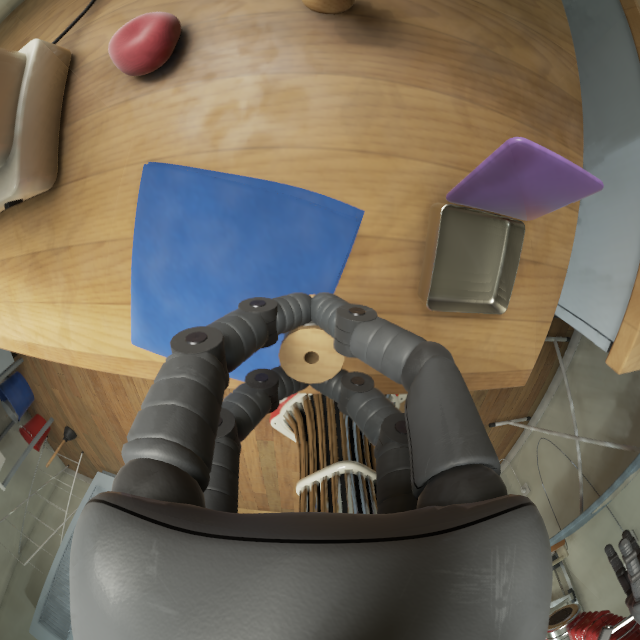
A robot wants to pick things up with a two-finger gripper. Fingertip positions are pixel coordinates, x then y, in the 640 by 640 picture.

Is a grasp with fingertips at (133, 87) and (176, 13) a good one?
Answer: Yes

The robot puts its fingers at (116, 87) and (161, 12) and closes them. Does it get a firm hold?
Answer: Yes

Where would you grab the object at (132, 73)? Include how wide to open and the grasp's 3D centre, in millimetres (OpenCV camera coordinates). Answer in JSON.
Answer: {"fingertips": [[120, 83], [188, 13]], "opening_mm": 90, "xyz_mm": [-149, -243, 122]}

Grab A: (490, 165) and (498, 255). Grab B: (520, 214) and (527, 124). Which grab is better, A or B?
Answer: B

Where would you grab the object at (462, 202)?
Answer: [[543, 219], [545, 135]]

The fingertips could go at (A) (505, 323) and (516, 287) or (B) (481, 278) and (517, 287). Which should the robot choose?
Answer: B

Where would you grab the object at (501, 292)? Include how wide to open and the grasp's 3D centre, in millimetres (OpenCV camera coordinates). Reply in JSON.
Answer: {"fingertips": [[474, 323], [483, 284]], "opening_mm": 42, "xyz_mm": [157, -15, 239]}

